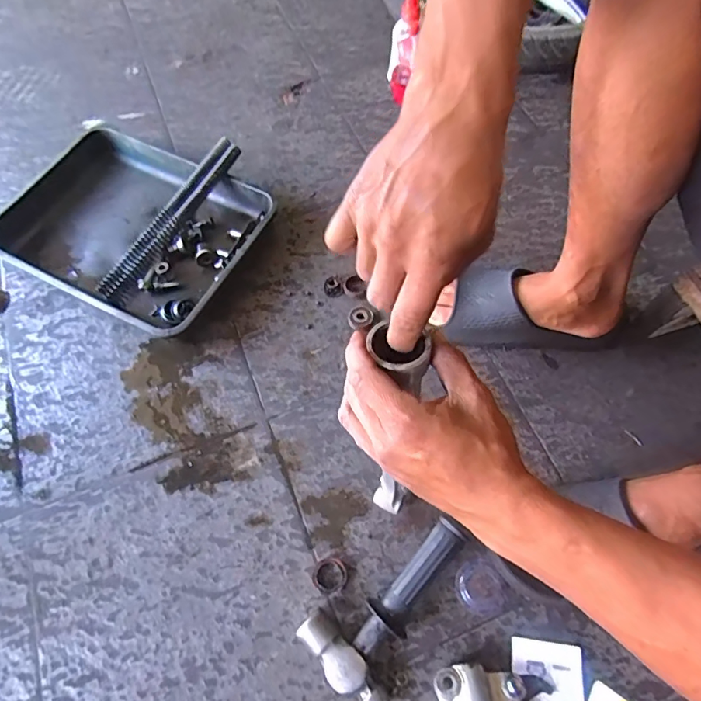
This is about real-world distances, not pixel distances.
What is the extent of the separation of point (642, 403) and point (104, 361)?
0.702 m

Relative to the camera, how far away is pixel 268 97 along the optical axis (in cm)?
84.7

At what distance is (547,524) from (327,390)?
362 mm

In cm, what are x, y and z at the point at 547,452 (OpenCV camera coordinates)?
(23.8, 12.4, 55.4)

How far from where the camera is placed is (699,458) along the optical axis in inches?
21.36

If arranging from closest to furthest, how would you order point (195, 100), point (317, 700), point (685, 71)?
point (685, 71), point (317, 700), point (195, 100)

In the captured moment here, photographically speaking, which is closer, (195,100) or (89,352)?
(89,352)

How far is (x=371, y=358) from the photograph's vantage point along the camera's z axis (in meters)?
0.305

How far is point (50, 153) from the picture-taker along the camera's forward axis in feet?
2.617

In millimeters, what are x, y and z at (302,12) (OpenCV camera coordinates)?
(-99, -693, 961)

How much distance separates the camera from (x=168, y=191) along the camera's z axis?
2.452 feet

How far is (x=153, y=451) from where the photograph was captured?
560mm

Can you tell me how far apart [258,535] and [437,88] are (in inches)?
18.26

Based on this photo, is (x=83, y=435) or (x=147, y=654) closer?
(x=147, y=654)

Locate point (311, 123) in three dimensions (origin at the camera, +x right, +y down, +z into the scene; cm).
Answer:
(-6.8, -39.7, 81.3)

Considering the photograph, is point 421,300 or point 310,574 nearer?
point 421,300

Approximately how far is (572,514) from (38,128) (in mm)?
1006

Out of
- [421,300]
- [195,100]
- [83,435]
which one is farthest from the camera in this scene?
[195,100]

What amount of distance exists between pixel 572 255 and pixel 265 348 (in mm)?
389

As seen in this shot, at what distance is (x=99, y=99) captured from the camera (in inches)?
33.36

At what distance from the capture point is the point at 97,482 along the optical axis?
54.4 cm

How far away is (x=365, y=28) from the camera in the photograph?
93.5cm

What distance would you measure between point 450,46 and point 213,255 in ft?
1.582
